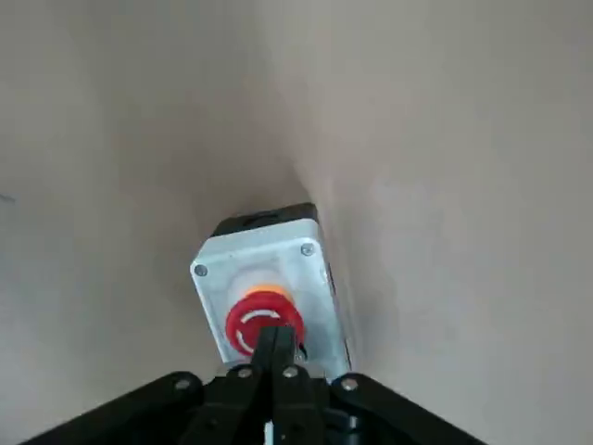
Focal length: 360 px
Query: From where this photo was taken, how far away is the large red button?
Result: 0.177 m
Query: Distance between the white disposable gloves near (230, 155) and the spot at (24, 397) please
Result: white disposable gloves not visible
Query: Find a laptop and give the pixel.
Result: not in view
